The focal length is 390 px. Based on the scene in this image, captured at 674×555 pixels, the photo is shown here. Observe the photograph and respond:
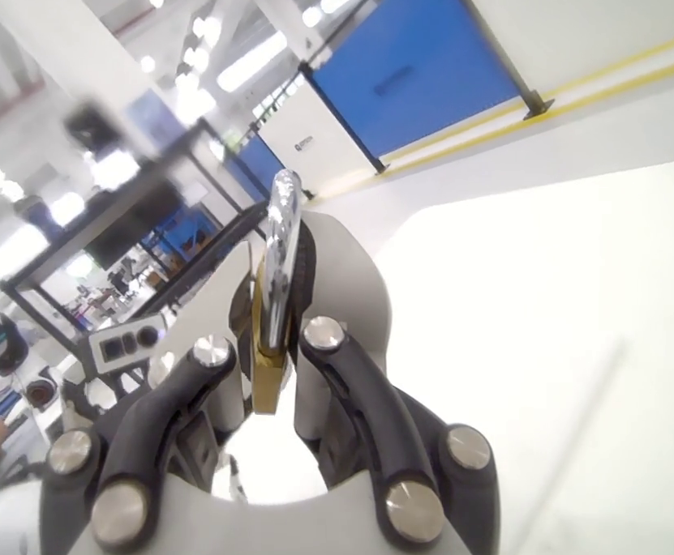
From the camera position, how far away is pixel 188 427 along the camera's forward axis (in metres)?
0.082

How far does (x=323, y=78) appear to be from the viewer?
118.91 inches

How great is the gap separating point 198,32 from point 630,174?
652.2cm

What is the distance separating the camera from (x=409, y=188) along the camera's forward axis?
8.999ft

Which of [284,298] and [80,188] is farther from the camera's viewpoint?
[80,188]

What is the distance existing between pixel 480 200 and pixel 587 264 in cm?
25.0

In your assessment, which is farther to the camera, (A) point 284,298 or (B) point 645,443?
(B) point 645,443

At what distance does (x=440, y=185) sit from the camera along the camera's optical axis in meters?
2.431

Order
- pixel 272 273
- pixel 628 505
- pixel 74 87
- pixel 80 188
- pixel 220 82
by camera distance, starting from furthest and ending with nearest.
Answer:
1. pixel 220 82
2. pixel 80 188
3. pixel 74 87
4. pixel 628 505
5. pixel 272 273

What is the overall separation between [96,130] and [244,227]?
245.1 centimetres

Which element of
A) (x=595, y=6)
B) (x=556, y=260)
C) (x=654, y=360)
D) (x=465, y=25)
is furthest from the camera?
(x=465, y=25)

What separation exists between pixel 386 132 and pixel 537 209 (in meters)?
2.890

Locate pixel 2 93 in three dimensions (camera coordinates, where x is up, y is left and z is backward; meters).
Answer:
(2.202, 4.003, -3.909)

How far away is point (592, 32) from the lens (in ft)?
6.121

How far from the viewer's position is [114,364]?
0.922 feet

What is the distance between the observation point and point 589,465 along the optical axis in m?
0.272

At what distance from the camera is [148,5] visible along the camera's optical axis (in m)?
4.333

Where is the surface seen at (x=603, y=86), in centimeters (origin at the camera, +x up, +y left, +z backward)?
(93.0, -129.5, -194.4)

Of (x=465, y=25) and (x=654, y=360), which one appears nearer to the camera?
(x=654, y=360)

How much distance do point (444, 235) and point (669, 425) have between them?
39.1 centimetres

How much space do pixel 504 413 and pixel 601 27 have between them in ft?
7.352

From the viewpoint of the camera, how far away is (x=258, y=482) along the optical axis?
1.512 ft

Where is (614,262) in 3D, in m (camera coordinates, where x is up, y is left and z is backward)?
(0.014, -0.250, -0.378)
